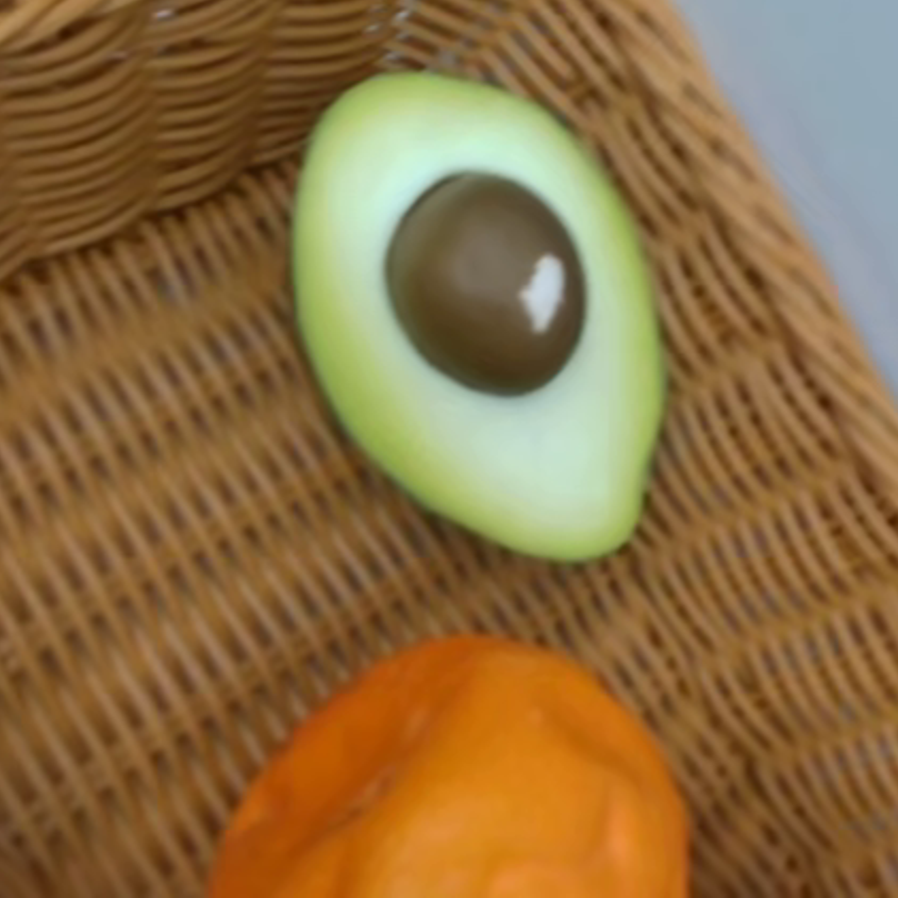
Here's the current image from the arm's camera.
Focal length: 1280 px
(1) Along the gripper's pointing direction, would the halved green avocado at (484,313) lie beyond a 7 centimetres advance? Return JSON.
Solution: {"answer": true}
